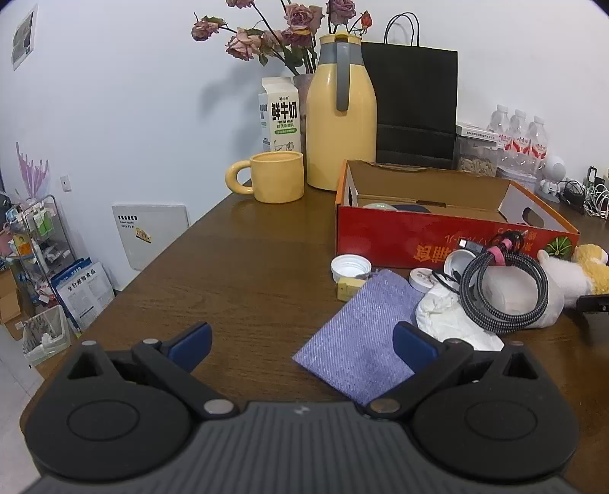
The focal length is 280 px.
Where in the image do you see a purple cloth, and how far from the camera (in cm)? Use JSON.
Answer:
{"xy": [362, 338], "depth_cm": 20.8}

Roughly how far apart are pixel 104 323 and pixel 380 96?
0.66 m

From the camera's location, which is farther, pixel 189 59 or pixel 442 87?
pixel 189 59

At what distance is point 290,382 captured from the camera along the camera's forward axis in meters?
0.19

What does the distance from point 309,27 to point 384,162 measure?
34.9 centimetres

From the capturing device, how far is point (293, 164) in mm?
466

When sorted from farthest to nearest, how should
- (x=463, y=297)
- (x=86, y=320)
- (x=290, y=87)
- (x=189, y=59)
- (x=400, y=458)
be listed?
(x=86, y=320), (x=189, y=59), (x=290, y=87), (x=463, y=297), (x=400, y=458)

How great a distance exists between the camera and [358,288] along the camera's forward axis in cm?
25.1

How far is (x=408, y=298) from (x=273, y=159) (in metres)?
0.39

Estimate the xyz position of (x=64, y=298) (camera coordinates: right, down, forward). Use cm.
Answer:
(-113.6, 21.0, 98.9)

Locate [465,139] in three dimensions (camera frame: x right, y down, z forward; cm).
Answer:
(36.2, -25.5, 51.9)

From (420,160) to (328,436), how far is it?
658 millimetres

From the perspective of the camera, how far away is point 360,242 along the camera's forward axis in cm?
29.8

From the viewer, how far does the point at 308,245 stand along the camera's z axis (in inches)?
14.27

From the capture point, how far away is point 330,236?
38.1cm

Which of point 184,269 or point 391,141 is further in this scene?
point 391,141

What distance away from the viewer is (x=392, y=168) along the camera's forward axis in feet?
1.51

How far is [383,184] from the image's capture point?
1.574ft
